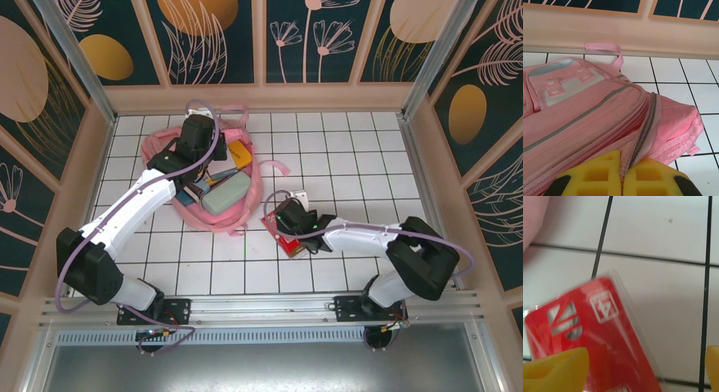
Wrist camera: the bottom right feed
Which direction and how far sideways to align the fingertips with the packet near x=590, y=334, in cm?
4.4 left
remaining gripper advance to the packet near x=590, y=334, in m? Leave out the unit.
0.032
